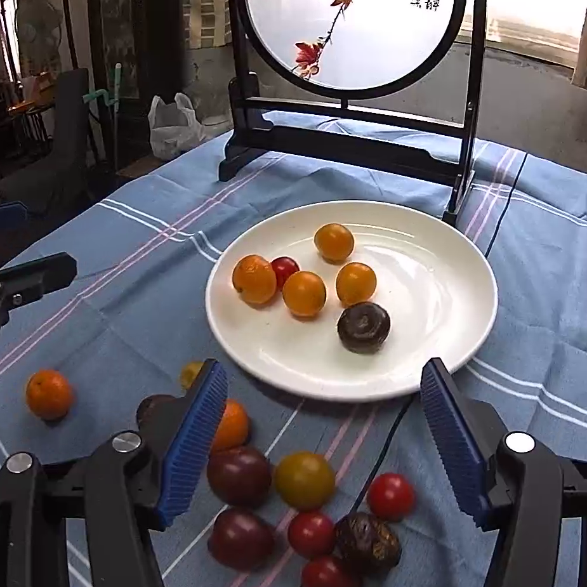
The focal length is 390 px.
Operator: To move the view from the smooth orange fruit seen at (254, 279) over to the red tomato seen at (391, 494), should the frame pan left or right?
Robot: right
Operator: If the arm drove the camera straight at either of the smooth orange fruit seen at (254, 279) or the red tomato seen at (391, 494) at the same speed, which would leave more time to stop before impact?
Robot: the smooth orange fruit
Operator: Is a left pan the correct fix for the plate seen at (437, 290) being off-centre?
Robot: no
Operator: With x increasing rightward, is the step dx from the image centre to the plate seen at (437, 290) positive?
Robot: yes
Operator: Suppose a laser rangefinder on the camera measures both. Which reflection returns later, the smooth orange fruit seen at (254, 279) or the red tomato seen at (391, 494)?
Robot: the smooth orange fruit
